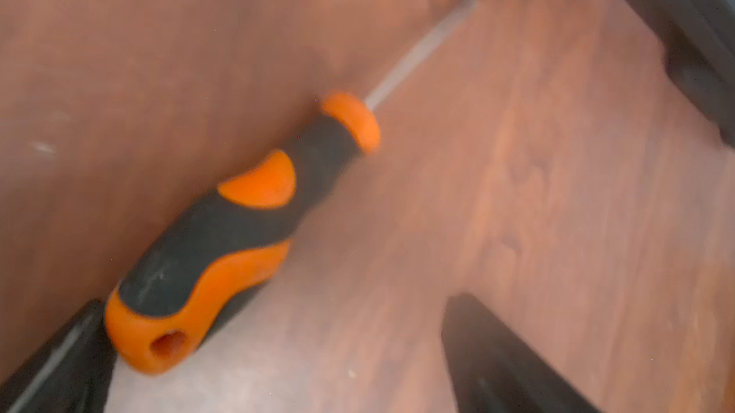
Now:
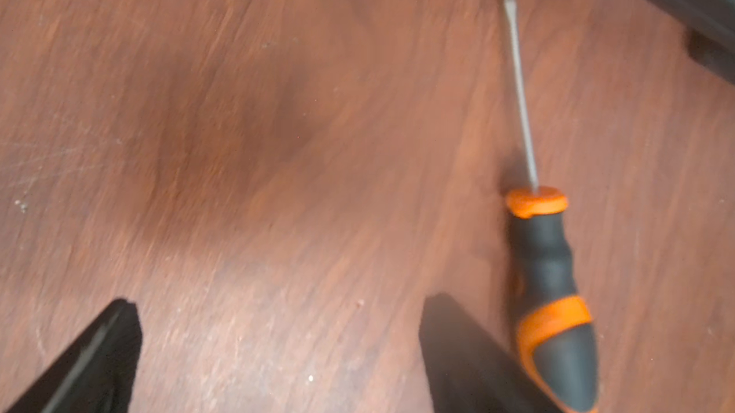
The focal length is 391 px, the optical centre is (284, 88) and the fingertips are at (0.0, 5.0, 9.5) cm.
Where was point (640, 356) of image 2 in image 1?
[621, 348]
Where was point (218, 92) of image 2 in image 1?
[286, 41]
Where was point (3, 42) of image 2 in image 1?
out of view
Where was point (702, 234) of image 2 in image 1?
[668, 236]
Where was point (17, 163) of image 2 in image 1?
[42, 94]
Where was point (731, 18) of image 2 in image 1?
[731, 33]
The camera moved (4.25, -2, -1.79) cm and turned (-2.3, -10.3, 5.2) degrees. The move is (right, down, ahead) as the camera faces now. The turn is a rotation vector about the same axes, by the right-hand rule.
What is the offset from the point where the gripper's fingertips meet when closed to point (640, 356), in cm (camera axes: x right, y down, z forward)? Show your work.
In image 1: (621, 348)
Lens distortion: small
Without the rotation = (621, 348) rotated by (2.3, 10.3, -5.2) degrees = (783, 336)
Parallax in x = 783 - 640 = 143 px
Pixels from centre = 783 - 284 = 499 px
Depth = (focal length * move right - pixels from centre * move ahead) / parallax = (391 * 4.25 - 499 * (-1.79)) / 143 = (1661.75 - (-893.21)) / 143 = 2554.96 / 143 = 17.9 cm
Right of the camera: about 16.5 cm
Down from the camera: about 11.6 cm
From the fingertips = (right, down, depth) - fingertips = (16.5, 11.6, 17.9) - (0.0, 5.0, 9.5) = (16.5, 6.6, 8.4) cm
Is that point where the fingertips would close? no
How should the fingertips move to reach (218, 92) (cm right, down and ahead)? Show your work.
In image 1: (286, 41)
Lens distortion: small
Without the rotation = (286, 41) rotated by (2.3, 10.3, -5.2) degrees = (352, 21)
Parallax in x = 352 - 218 = 134 px
Pixels from centre = 352 - 284 = 68 px
Depth = (focal length * move right - pixels from centre * move ahead) / parallax = (391 * 4.25 - 68 * (-1.79)) / 134 = (1661.75 - (-121.72)) / 134 = 1783.47 / 134 = 13.3 cm
Right of the camera = (x - centre x) * depth / focal length = (218 - 284) * 13.3 / 391 = -2.2 cm
Down from the camera = (y - centre y) * depth / focal length = (92 - 88) * 13.3 / 391 = 0.1 cm
From the fingertips = (right, down, depth) - fingertips = (-2.2, 0.1, 13.3) - (0.0, 5.0, 9.5) = (-2.2, -4.9, 3.8) cm
Is that point where the fingertips would close? no
